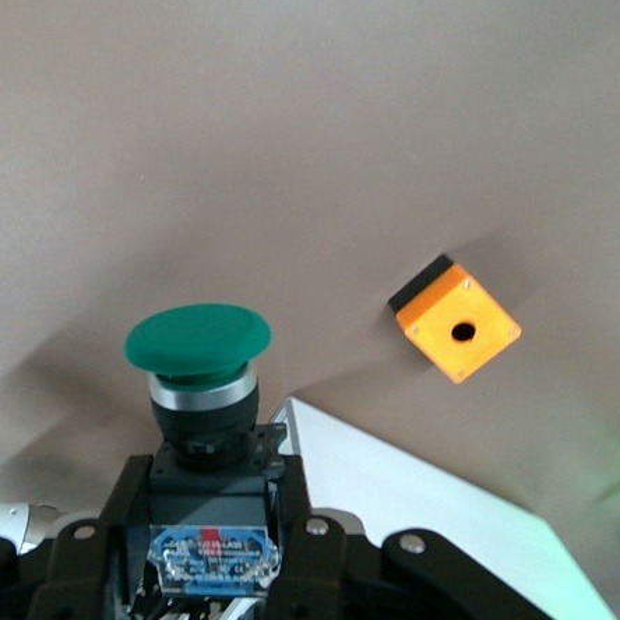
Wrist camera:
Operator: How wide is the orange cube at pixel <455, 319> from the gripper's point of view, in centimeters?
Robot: Roughly 9.7 cm
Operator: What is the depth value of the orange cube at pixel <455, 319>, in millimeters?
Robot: Roughly 461 mm
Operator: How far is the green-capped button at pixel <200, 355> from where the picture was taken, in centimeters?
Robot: Roughly 13.3 cm
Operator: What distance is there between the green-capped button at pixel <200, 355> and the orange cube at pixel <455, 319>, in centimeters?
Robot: Roughly 37.9 cm
